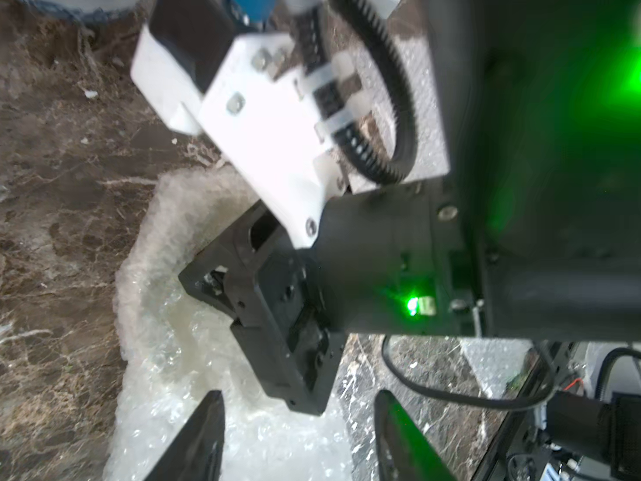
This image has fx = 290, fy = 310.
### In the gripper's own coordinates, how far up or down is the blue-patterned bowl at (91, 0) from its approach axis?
Move the gripper 124 mm up.

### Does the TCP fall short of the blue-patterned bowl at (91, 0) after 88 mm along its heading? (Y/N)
Y

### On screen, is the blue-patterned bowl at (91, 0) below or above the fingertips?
The blue-patterned bowl at (91, 0) appears above the fingertips in the frame.

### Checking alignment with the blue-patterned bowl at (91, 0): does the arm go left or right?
I'd say left.

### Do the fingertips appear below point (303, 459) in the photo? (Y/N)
N.

